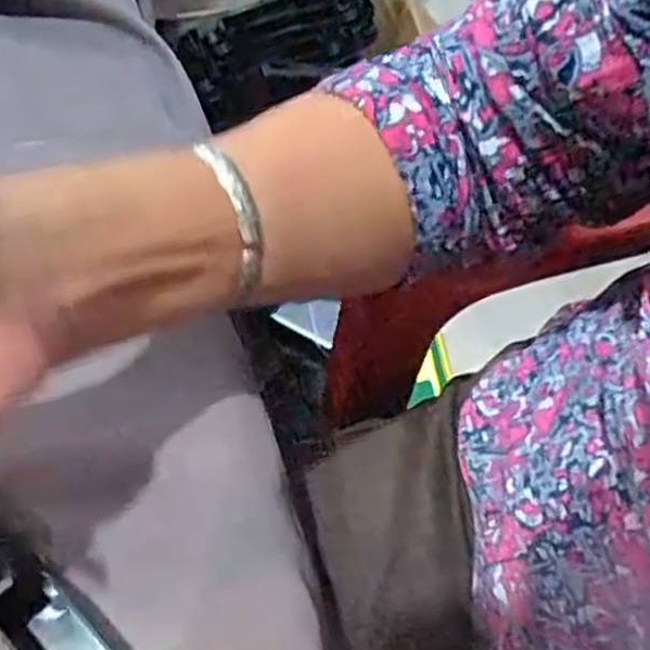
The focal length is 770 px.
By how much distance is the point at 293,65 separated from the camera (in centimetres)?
86.7

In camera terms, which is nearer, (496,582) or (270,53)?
(496,582)

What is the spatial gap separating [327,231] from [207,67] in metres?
0.61

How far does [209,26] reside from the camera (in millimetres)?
845

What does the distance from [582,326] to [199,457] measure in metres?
0.19

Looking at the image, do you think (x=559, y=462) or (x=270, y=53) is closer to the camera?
(x=559, y=462)

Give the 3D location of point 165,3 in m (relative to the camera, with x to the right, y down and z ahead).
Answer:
(-0.284, -0.552, 1.369)

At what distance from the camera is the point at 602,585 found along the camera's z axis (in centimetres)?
28.1

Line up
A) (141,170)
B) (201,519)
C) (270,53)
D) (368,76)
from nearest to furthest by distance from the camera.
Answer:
(141,170)
(201,519)
(368,76)
(270,53)

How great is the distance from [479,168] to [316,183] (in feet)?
0.24

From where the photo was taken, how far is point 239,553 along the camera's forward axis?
0.28 m

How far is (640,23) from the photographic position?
0.817ft

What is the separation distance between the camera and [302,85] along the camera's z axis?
0.88 metres

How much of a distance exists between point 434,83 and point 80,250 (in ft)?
0.54

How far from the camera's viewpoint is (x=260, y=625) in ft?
0.87

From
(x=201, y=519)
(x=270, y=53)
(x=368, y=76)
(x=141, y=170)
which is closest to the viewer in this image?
(x=141, y=170)

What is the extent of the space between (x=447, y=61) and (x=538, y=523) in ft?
0.61

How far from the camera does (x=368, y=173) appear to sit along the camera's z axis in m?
0.29

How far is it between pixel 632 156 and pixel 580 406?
0.10 meters

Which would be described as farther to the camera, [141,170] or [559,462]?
[559,462]

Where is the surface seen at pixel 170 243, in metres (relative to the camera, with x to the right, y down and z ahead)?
(-0.048, -0.024, 0.236)

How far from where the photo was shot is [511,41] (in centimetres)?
28.7

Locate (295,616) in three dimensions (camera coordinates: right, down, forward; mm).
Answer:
(-11, 105, 267)
